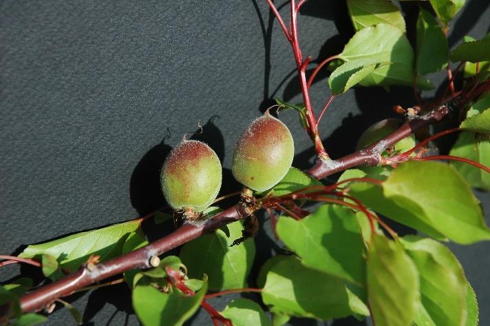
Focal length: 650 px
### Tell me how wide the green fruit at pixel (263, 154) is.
~2.2 centimetres

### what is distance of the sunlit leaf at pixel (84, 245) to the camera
~25.3 centimetres

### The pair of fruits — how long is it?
~5.2 centimetres

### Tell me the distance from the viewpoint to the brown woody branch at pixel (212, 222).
~24.8 centimetres

